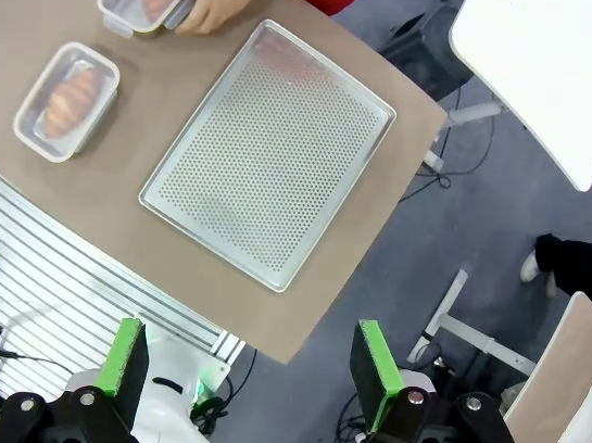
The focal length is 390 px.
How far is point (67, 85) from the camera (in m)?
0.606
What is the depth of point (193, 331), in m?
0.829
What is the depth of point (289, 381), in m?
1.673
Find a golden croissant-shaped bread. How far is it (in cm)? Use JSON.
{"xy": [72, 99], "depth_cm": 60.1}
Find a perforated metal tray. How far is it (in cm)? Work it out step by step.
Position in the image: (255, 177)
Edges: (199, 107), (341, 202)
Size in the image = √((341 − 199)² + (202 − 107)²) = 171 px
Physical size ≈ 30.5 cm
Depth = focal length × physical size / size in the image = 390 × 30.5 / 171 = 69.6 cm
